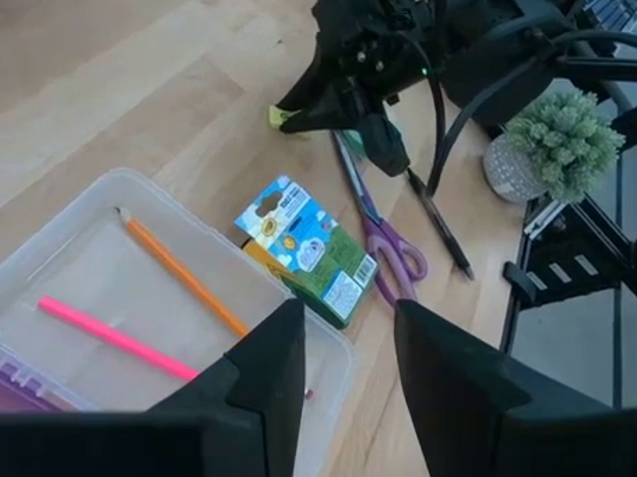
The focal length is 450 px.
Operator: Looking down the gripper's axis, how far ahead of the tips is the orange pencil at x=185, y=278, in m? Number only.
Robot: 0.187
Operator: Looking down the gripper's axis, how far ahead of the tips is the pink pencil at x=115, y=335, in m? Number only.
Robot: 0.139
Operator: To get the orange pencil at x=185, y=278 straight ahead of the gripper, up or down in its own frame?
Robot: down
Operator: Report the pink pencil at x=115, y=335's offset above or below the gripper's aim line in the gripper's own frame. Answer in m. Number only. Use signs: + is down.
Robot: 0.090
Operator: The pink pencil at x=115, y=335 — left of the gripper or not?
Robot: yes
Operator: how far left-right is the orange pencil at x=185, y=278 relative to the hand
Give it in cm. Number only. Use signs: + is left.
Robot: 9.7
